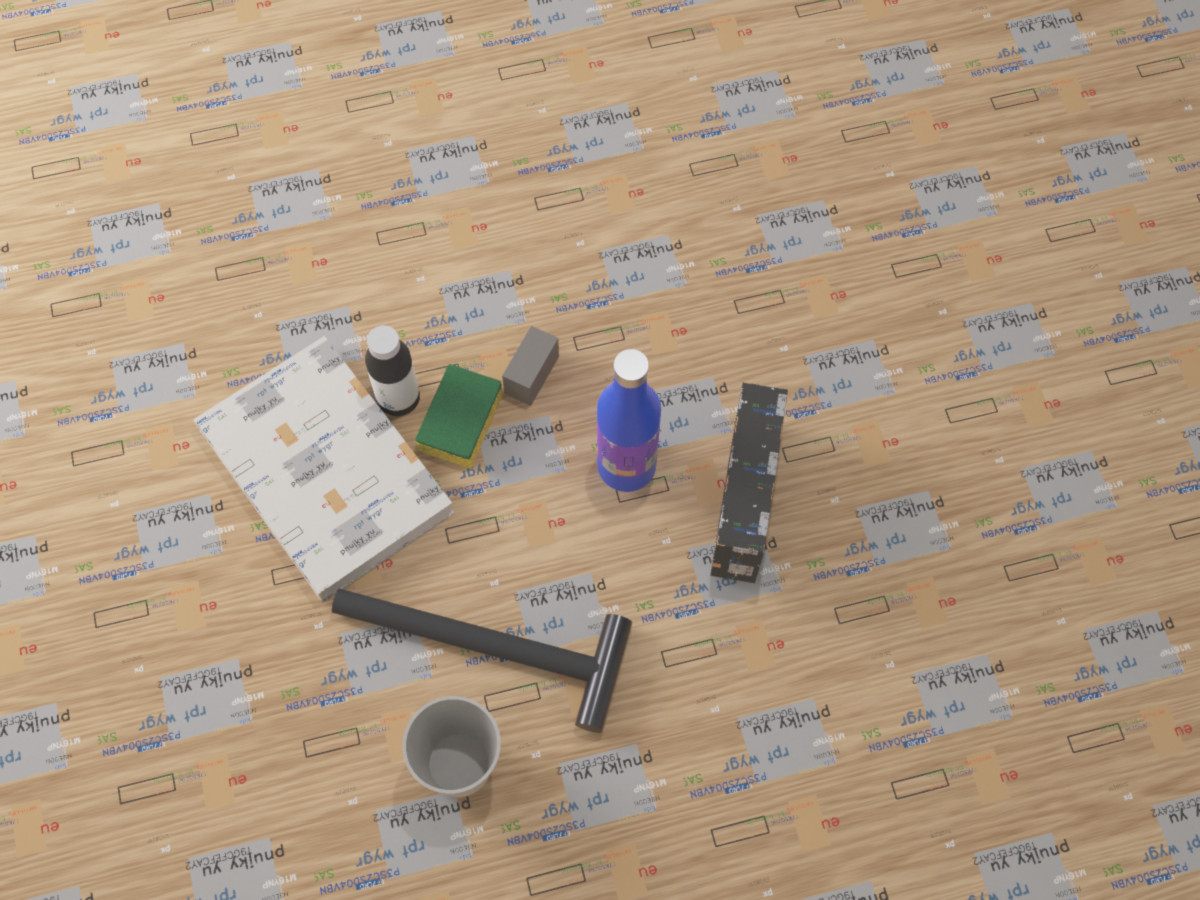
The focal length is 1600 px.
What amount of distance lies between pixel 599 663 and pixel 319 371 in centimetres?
41.7

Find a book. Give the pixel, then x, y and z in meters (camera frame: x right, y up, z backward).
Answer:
[324, 468], at (-0.273, -0.018, -1.587)

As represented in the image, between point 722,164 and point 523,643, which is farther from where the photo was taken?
point 722,164

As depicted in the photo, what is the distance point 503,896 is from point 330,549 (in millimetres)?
369

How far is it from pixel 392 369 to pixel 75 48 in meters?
0.608

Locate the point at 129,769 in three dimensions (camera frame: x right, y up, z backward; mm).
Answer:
(-441, -299, -1498)

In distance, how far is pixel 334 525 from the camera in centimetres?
156.3

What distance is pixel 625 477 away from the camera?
1571mm

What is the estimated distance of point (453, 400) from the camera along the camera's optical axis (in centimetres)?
161.3

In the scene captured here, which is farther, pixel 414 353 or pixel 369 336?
pixel 414 353

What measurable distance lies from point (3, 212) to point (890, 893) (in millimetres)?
1158

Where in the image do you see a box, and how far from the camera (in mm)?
(749, 483), 1511 mm

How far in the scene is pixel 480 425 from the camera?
1.603m

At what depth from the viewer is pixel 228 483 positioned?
161.0 cm

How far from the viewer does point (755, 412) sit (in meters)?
1.540

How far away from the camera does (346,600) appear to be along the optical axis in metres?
1.536

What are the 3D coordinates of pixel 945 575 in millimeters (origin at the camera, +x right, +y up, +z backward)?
(340, -123, -1573)

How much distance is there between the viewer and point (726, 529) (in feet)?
4.899

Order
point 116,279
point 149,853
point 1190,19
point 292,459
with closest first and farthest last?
point 149,853, point 292,459, point 116,279, point 1190,19
